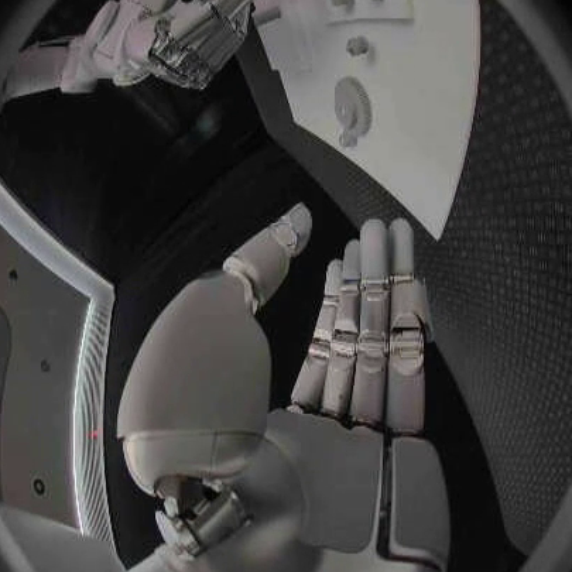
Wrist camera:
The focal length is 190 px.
<question>I'd like the distance from the camera to the spot at pixel <408, 213>.</question>
<answer>It's roughly 213 mm from the lens.</answer>
<question>Less than 500 mm between the lens and the spot at pixel <400, 191>? Return a boolean.</question>
<answer>True</answer>
<question>I'd like the distance from the camera to the spot at pixel <305, 106>.</question>
<answer>I'd estimate 328 mm.</answer>
<question>The spot at pixel <164, 259> is how far from the camera?</question>
<answer>Maybe 1433 mm.</answer>
<question>What's the distance from my viewpoint to the spot at pixel <445, 223>?</question>
<answer>About 157 mm.</answer>
<question>Let me know the depth of the spot at pixel <430, 286>.</question>
<answer>About 229 mm from the camera.</answer>
